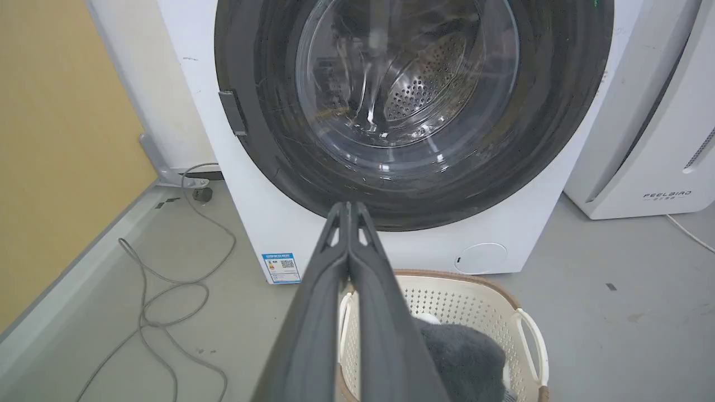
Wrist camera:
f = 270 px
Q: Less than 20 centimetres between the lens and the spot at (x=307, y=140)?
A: nope
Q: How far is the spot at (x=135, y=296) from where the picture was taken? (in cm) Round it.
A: 71 centimetres
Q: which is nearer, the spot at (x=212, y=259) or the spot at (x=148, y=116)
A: the spot at (x=212, y=259)
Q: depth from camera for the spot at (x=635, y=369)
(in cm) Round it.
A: 47 centimetres
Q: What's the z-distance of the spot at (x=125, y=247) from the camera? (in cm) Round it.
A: 84 centimetres
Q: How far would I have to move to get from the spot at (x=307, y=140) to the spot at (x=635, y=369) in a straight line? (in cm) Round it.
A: 74 centimetres
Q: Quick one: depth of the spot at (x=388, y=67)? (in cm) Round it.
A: 41 centimetres
